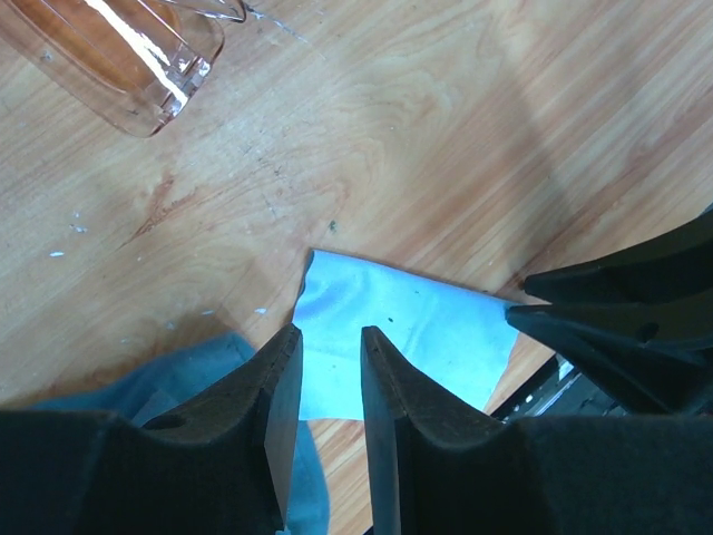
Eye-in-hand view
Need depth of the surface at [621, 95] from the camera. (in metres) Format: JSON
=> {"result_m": 0.248}
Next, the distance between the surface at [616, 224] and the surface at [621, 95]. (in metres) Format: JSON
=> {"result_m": 0.070}
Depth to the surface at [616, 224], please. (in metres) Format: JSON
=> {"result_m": 0.278}
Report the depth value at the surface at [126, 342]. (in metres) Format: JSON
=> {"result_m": 0.168}
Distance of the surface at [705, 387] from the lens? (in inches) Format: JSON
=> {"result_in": 6.6}
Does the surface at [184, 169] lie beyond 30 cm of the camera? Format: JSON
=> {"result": false}
